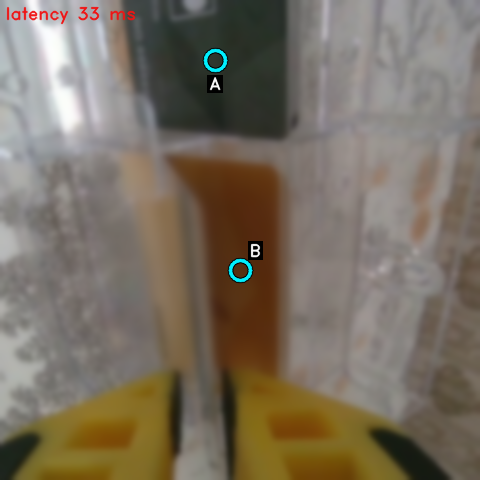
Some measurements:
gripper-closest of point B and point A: point B
